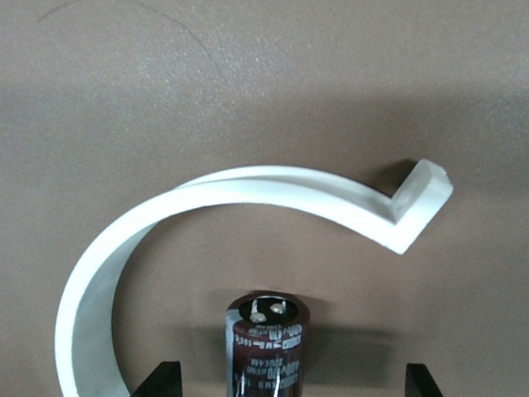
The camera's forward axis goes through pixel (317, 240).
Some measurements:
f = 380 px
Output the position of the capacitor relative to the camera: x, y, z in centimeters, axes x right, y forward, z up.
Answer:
(-1.7, 13.1, -2.9)
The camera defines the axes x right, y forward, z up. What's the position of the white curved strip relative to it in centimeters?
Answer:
(-9.1, 15.2, -5.6)
